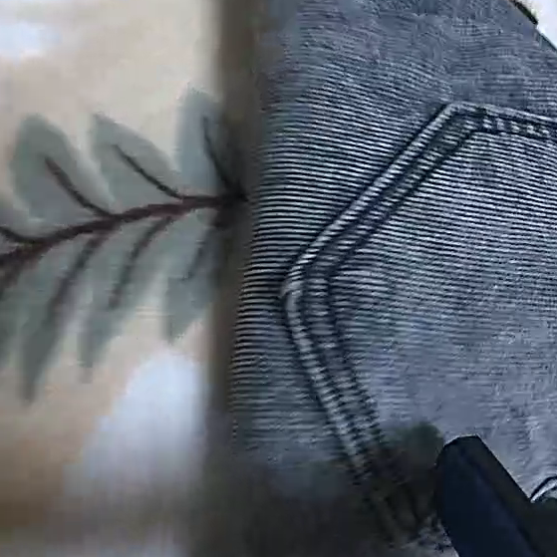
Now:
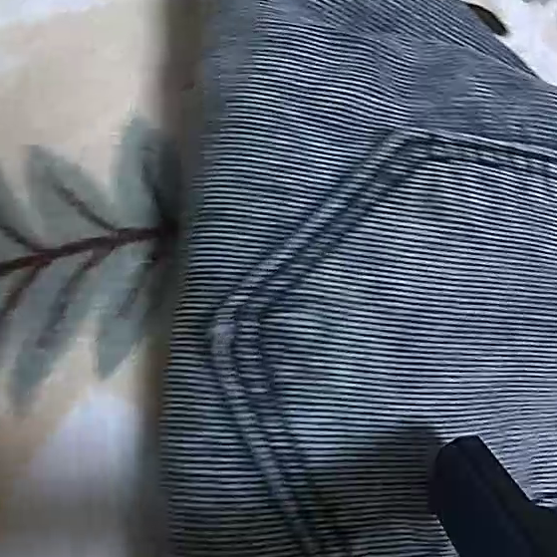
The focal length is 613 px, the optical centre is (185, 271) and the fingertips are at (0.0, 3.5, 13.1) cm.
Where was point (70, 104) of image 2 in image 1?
[132, 76]
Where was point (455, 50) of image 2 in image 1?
[496, 32]
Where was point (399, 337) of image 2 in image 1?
[458, 296]
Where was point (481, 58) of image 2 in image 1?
[520, 40]
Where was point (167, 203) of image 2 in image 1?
[229, 173]
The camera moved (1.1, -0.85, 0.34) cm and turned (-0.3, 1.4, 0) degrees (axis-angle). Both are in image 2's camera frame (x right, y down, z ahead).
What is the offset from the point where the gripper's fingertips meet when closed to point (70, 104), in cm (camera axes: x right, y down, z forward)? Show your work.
Same point in image 1: (132, 76)
Lens distortion: small
Corrected for the turn = (132, 76) rotated by (0.3, -1.4, 0) degrees = (117, 72)
Shift in x = 117 - 70 = 47 px
Pixels from centre = 117 - 185 = -68 px
Depth = (focal length × move right - pixels from centre × move ahead) / shift = (613 × 1.1 - (-68) × 0.34) / 47 = (674.3 - (-23.12)) / 47 = 697.42 / 47 = 14.8 cm
Right of the camera ≈ -2.9 cm
Down from the camera ≈ -4.2 cm
From the fingertips = (right, down, depth) - fingertips = (-2.9, -4.2, 14.8) - (0.0, 3.5, 13.1) = (-2.9, -7.7, 1.7) cm
Between the fingers? no
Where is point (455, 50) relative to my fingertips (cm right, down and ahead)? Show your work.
Same point in image 1: (496, 32)
Lens distortion: too large to triangulate
Depth by eye ≈ 13.7 cm
Right of the camera ≈ 6.8 cm
Down from the camera ≈ -5.6 cm
From the fingertips = (right, down, depth) - fingertips = (6.8, -5.6, 13.7) - (0.0, 3.5, 13.1) = (6.8, -9.1, 0.6) cm
Between the fingers? no
